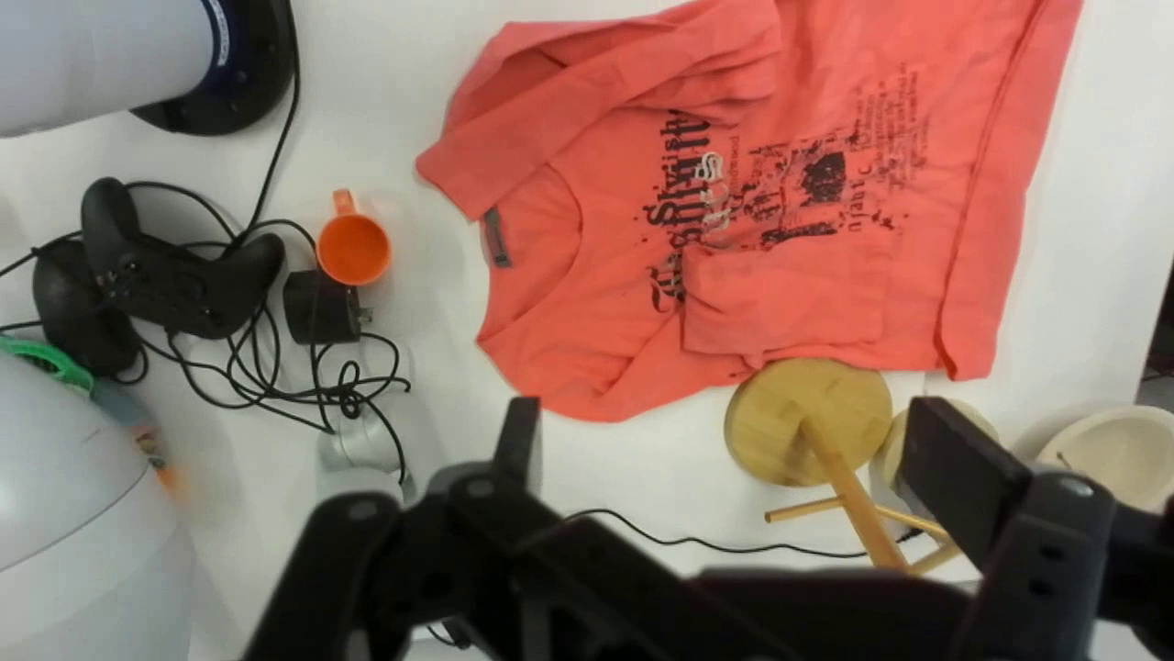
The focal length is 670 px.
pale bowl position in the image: [1113, 454]
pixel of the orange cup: [353, 247]
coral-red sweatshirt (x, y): [633, 284]
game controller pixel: [173, 270]
